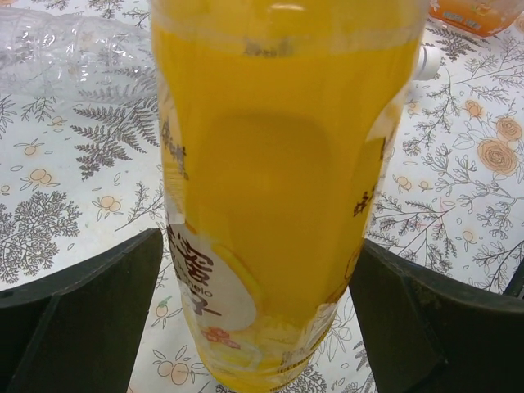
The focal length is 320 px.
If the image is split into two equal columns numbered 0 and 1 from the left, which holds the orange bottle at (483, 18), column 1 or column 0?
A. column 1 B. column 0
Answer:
A
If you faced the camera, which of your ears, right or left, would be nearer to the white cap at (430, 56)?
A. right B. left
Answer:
B
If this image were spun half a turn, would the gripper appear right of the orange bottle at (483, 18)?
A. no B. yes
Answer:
B
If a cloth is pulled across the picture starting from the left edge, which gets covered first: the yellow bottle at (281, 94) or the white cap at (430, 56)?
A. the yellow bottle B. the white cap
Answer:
A
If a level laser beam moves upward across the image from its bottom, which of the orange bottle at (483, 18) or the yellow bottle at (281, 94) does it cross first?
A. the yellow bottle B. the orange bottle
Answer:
A
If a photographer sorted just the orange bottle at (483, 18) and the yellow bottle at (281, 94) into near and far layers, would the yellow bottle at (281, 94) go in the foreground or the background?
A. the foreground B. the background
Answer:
A
